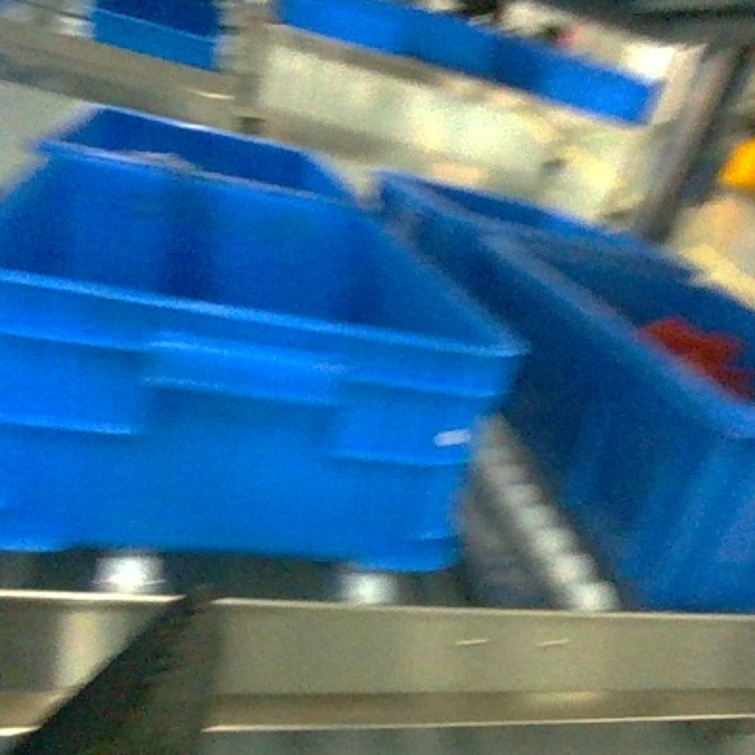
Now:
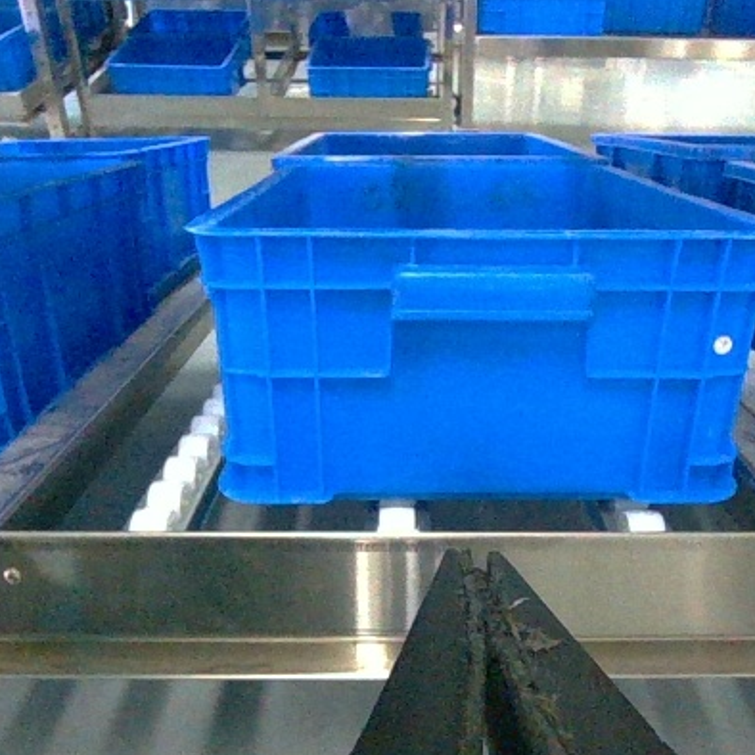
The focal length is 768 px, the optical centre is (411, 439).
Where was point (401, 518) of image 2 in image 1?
[126, 573]
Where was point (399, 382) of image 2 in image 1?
[146, 440]
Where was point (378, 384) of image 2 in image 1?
[123, 440]
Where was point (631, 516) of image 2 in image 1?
[356, 580]
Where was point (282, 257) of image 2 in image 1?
[34, 305]
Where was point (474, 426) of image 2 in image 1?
[217, 487]
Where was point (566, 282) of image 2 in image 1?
[318, 373]
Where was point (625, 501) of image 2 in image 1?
[354, 564]
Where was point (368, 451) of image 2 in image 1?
[106, 502]
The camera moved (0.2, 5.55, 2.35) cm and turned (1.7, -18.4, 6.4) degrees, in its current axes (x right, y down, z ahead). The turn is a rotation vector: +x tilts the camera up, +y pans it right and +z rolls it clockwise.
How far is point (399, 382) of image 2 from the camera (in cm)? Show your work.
Same point in image 1: (146, 440)
Lens distortion: small
Without the rotation = (146, 440) rotated by (-1.7, 18.4, -6.4) degrees = (405, 477)
Shift in y = 477 - 382 = 95 px
Pixels from centre = 477 - 439 = 38 px
Depth = (focal length * move down - pixels from centre * move ahead) / shift = (768 * 5.55 - 38 * 2.35) / 95 = (4262.4 - 89.3) / 95 = 4173.1 / 95 = 43.9 cm
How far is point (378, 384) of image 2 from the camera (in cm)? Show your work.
Same point in image 1: (123, 440)
Lens distortion: small
Without the rotation = (123, 440) rotated by (-1.7, 18.4, -6.4) degrees = (384, 479)
Shift in y = 479 - 384 = 95 px
Pixels from centre = 479 - 439 = 40 px
Depth = (focal length * move down - pixels from centre * move ahead) / shift = (768 * 5.55 - 40 * 2.35) / 95 = (4262.4 - 94) / 95 = 4168.4 / 95 = 43.9 cm
